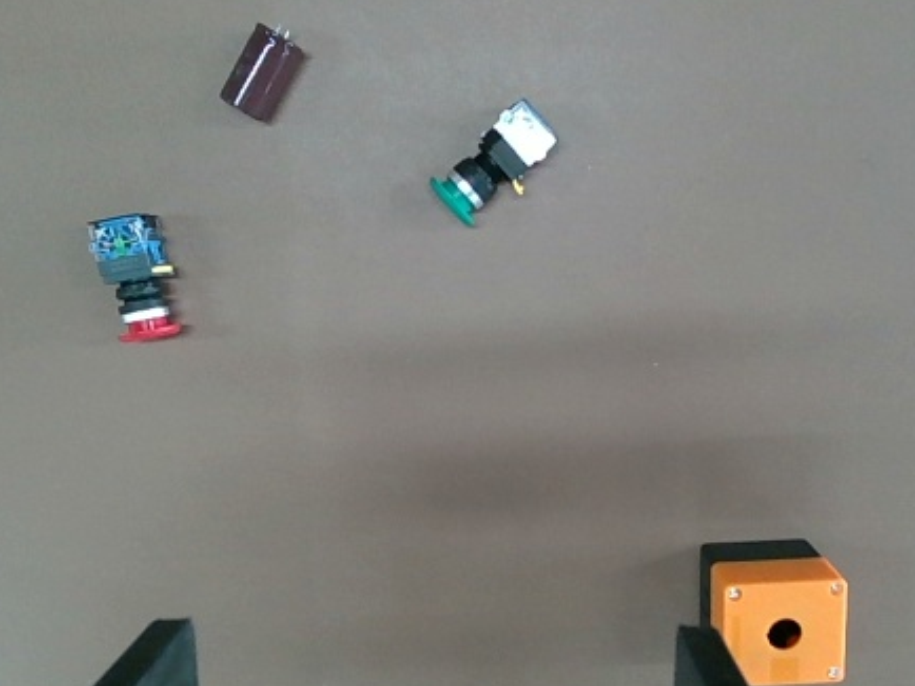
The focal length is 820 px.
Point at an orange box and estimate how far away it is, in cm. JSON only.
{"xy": [774, 615], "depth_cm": 51.0}
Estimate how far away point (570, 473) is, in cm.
55.6
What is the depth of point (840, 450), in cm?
55.2
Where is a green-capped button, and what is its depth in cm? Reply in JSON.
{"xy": [488, 169], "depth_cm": 49.6}
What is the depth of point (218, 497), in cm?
56.0
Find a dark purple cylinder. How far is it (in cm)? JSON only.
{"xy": [262, 72], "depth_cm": 48.9}
